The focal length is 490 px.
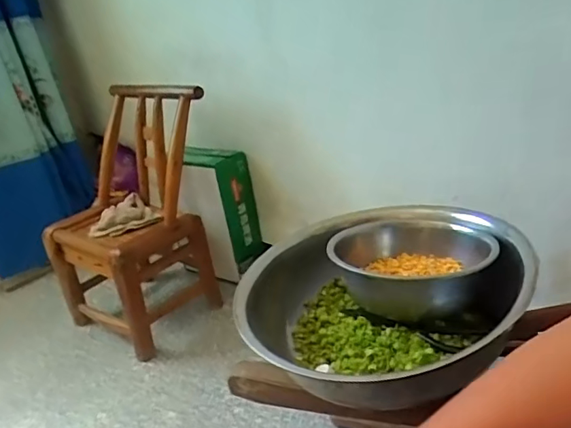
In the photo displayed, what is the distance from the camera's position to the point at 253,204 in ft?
4.846

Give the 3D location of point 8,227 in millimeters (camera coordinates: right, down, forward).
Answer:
(-898, 45, 1674)

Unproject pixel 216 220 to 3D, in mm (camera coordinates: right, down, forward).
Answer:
(-201, 19, 1469)

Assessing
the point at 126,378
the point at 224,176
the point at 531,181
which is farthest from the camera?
the point at 224,176

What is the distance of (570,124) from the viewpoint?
0.640 metres

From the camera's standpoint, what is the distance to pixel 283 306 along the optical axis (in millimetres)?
801

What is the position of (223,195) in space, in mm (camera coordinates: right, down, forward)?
(-172, -53, 1407)

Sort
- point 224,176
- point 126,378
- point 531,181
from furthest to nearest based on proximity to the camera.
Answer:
point 224,176 > point 126,378 > point 531,181

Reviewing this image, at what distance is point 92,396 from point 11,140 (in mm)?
882

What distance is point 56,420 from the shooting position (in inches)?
45.25

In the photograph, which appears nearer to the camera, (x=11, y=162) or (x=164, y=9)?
(x=164, y=9)

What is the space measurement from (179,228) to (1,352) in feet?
2.031

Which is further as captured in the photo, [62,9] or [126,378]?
[62,9]

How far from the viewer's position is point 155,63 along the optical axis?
1663 millimetres

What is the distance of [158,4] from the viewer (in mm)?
1410

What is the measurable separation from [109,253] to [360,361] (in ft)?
2.694

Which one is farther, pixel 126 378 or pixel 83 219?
pixel 83 219

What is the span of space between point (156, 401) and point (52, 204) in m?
0.907

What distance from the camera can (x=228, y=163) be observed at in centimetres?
138.0

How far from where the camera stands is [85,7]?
159.1 centimetres

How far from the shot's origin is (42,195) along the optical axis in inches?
68.19

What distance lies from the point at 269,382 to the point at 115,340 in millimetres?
875

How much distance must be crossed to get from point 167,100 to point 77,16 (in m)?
0.630
